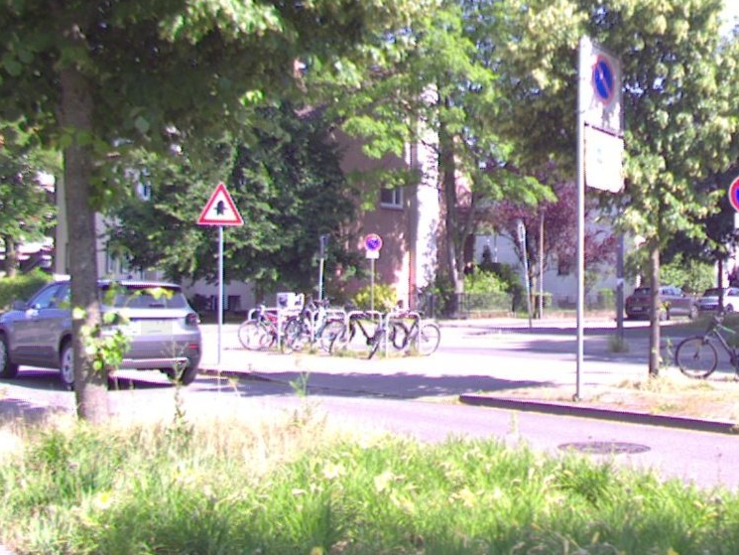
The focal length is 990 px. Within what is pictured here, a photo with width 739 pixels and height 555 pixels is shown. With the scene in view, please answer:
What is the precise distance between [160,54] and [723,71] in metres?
7.81

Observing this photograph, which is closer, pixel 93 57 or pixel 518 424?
pixel 93 57

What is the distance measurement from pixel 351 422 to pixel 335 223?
3063 centimetres

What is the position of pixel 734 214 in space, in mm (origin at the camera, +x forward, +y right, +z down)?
(14556, 5613, -931)

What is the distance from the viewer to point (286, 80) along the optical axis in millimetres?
8741

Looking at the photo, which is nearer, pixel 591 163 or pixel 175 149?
pixel 175 149

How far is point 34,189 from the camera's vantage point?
174 ft

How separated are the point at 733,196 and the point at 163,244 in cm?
2523

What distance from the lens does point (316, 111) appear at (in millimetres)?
7932

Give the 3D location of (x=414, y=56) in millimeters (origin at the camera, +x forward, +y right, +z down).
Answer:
(7925, 366, -1713)

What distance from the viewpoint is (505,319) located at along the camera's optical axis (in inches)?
1648

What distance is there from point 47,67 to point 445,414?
6834 millimetres

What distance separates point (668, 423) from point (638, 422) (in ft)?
1.06

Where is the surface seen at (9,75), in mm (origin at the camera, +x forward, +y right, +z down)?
(7381, -2420, -1354)

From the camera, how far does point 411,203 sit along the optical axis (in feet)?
150

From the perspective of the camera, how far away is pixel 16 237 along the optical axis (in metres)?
50.3

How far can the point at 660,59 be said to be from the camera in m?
13.0

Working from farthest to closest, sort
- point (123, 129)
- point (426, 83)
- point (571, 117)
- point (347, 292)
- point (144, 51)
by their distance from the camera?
point (347, 292)
point (426, 83)
point (571, 117)
point (144, 51)
point (123, 129)

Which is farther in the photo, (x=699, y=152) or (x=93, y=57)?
(x=699, y=152)

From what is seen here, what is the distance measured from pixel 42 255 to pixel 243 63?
48.5 meters

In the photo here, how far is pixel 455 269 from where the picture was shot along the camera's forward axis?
4000cm

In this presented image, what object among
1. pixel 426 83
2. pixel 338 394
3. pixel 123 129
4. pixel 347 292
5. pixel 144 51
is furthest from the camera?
pixel 347 292

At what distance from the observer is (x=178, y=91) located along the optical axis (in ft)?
24.8
